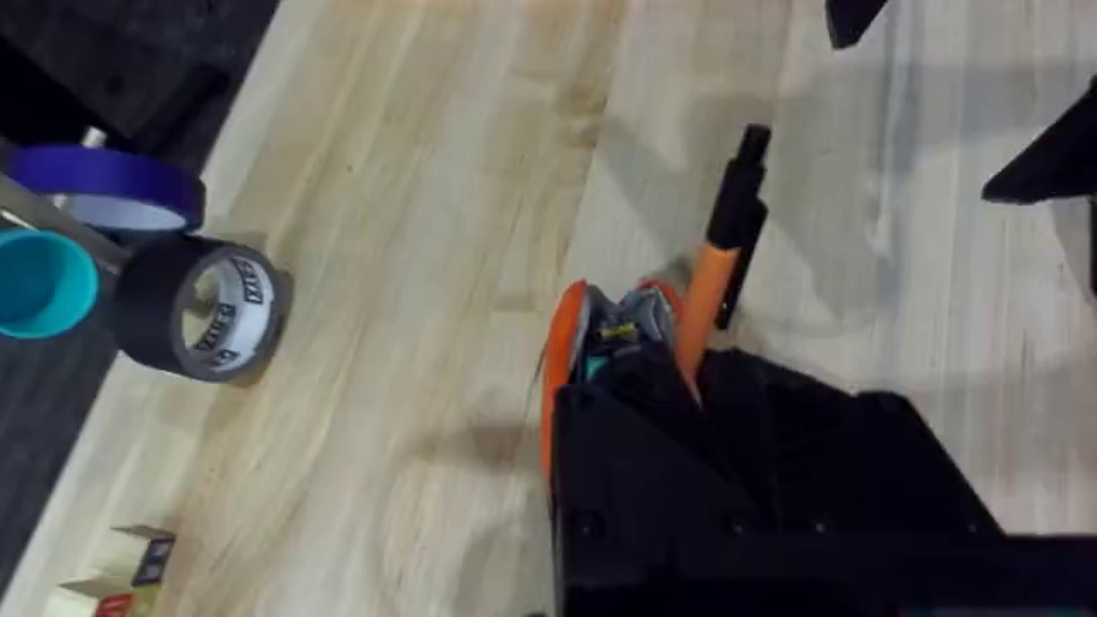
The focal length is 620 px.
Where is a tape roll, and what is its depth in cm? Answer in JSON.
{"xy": [233, 343], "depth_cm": 44.5}
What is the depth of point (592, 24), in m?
0.55
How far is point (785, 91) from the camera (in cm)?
51.9
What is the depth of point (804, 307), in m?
0.46
